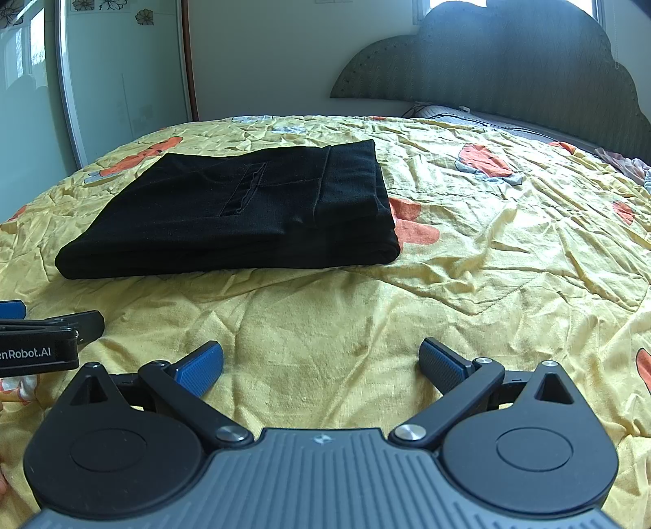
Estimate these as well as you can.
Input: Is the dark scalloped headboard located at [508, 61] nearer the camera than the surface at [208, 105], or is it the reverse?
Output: I'd say the dark scalloped headboard located at [508, 61].
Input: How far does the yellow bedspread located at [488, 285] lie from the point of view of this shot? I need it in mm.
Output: About 178 millimeters from the camera.
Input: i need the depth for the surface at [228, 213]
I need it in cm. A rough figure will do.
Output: About 21 centimeters.
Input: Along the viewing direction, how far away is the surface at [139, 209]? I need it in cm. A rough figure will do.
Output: 23 centimeters.
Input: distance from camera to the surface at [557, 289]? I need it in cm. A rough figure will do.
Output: About 17 centimeters.
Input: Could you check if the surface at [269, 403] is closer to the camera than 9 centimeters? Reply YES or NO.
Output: NO
